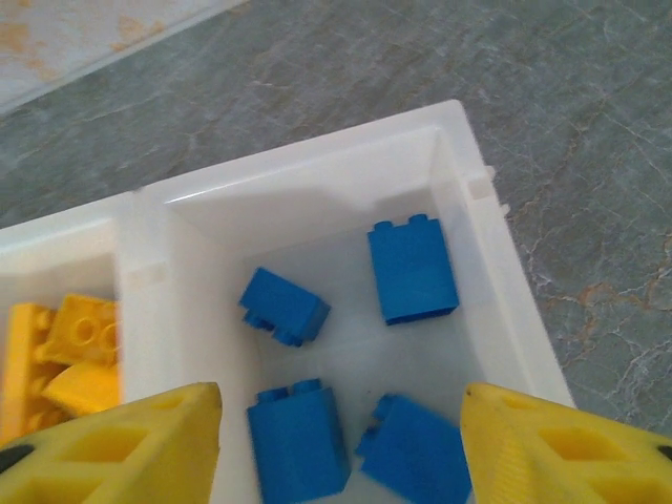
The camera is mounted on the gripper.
If the aim is to nudge the blue brick seen at (284, 309) so it ends up nearer the blue lego seen at (410, 254), should the gripper contact the blue brick seen at (284, 309) on its left or right side from the camera's perspective?
left

If someone pokes the left side of the blue brick seen at (284, 309) from the camera's perspective, does it slide closer or farther with respect to the blue lego seen at (410, 254)?
closer

